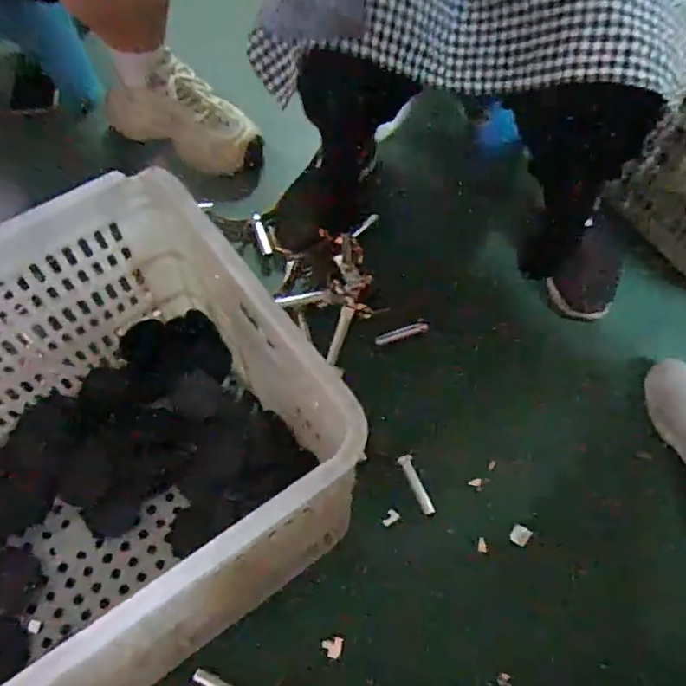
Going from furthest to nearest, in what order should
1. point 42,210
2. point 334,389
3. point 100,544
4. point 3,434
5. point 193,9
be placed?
point 193,9 > point 3,434 > point 100,544 > point 42,210 > point 334,389

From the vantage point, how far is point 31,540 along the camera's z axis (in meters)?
0.679

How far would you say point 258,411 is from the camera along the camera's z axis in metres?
0.723

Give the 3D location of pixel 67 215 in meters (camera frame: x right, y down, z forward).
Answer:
(-0.261, -0.121, 0.552)

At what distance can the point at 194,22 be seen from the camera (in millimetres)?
916

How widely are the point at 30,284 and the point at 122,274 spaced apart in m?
0.096

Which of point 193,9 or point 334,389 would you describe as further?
point 193,9

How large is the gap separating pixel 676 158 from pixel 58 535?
0.924 m

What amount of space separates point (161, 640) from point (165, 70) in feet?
2.697

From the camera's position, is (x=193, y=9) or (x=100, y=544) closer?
(x=100, y=544)

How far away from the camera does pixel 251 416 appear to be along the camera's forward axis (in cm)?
71.8

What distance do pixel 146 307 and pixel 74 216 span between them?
181mm

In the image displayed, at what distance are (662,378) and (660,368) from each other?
0.018 m

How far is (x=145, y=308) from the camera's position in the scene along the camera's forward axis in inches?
28.41

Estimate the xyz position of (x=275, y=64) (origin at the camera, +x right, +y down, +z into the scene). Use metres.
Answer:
(-0.064, -0.261, 0.548)

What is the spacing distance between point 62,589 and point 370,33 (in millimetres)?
646

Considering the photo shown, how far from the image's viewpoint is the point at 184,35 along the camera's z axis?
3.008ft

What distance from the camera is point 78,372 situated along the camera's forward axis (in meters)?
0.712

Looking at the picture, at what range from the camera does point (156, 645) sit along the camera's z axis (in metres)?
0.614

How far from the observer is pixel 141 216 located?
2.039ft

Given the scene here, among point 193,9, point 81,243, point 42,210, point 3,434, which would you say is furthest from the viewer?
point 193,9

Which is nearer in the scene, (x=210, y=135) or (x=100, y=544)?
(x=100, y=544)

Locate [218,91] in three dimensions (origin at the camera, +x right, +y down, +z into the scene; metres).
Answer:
(-0.211, -0.428, 0.993)
